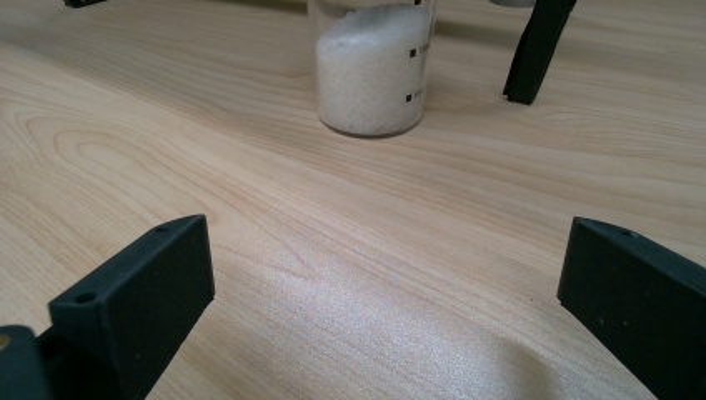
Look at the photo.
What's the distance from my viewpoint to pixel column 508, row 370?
Measured from the camera, pixel column 508, row 370 is 10.9 cm away.
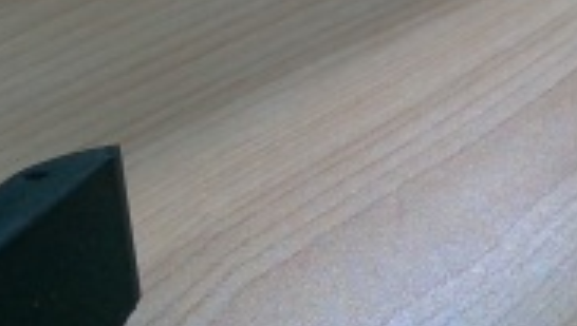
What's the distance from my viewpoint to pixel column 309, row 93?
Measured from the camera, pixel column 309, row 93 is 20.2 cm away.
